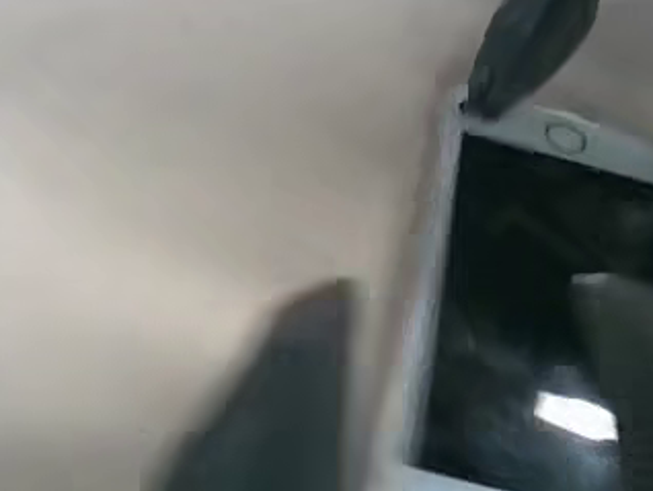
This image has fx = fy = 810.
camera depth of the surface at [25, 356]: 13.7 cm
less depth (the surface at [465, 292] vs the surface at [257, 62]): The surface at [465, 292]
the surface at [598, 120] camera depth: 20.7 cm
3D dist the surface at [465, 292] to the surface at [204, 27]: 9.5 cm
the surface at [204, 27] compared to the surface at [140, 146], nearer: The surface at [140, 146]
